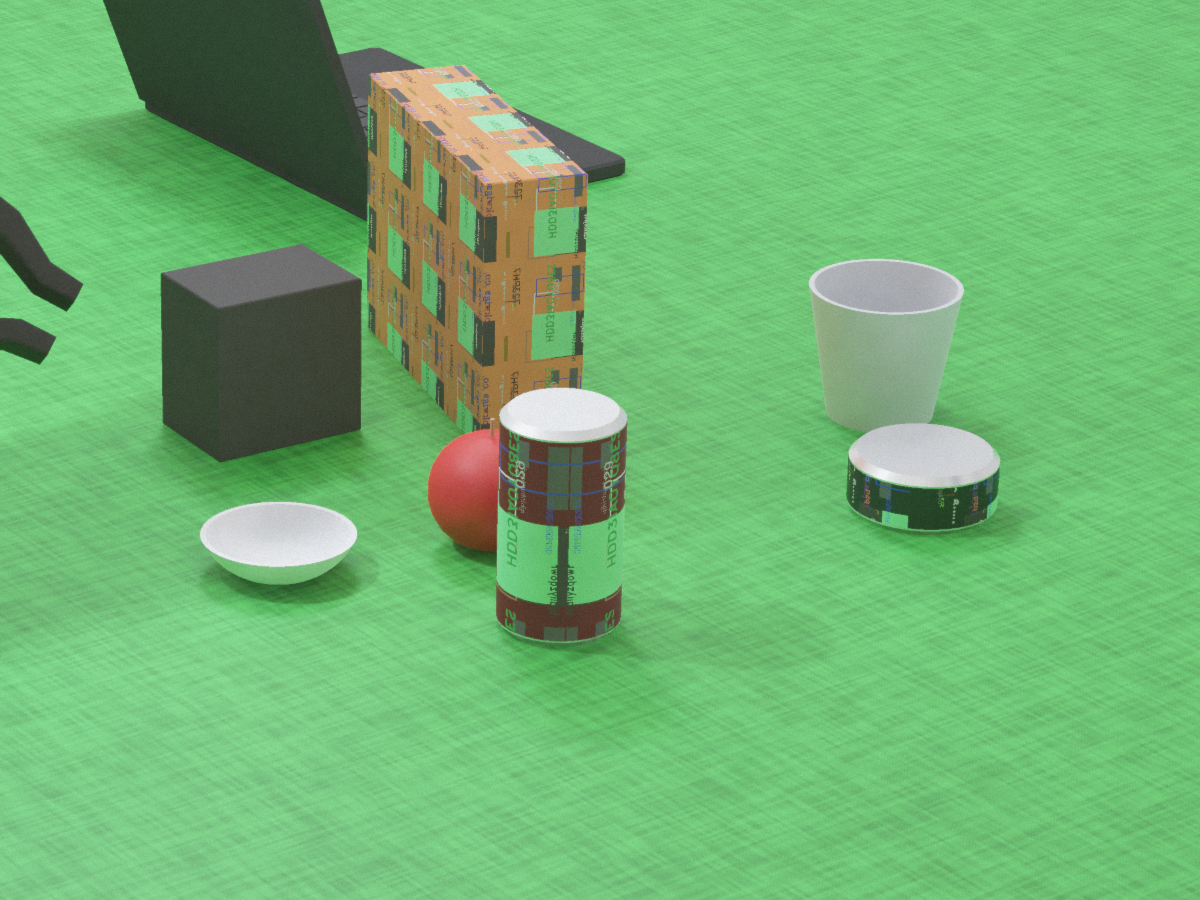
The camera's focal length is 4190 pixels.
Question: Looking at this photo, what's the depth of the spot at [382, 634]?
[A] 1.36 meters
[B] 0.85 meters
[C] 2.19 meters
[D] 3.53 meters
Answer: C

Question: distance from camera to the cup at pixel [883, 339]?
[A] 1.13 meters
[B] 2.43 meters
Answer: B

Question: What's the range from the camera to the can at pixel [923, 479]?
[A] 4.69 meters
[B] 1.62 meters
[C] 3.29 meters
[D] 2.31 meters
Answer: D

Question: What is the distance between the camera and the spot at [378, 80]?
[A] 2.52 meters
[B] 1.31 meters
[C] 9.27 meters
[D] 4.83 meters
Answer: A

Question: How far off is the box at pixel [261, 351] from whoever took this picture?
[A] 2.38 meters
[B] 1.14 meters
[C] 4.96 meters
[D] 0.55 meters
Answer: A

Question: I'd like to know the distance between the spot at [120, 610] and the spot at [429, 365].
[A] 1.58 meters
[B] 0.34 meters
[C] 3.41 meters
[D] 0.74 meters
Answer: B

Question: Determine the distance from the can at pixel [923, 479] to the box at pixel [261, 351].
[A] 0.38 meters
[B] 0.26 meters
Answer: A

